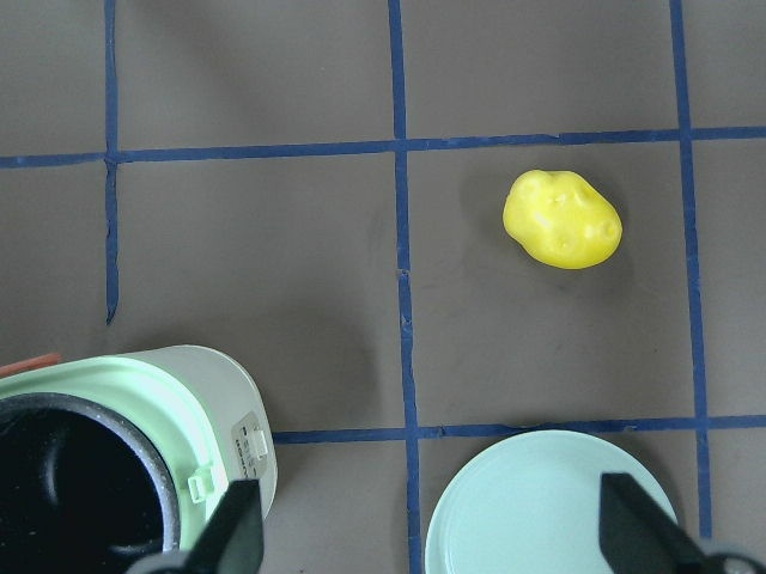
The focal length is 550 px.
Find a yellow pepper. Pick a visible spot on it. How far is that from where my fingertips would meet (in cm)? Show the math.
Where the fingertips would meet: pixel (427, 491), depth ≈ 16.0 cm
Yellow pepper: pixel (565, 224), depth ≈ 41.5 cm
Ahead = object depth - fingertip depth = 41.5 - 16.0 = 25.5 cm
Right of the fingertips ≈ 12.1 cm
Down from the fingertips ≈ -10.4 cm
Straight-line distance = √(ahead² + right² + down²) = √(25.5² + 12.1² + (-10.4)²) = 30.1 cm
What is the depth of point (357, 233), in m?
0.464
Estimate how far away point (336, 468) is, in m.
0.458
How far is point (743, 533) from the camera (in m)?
0.452
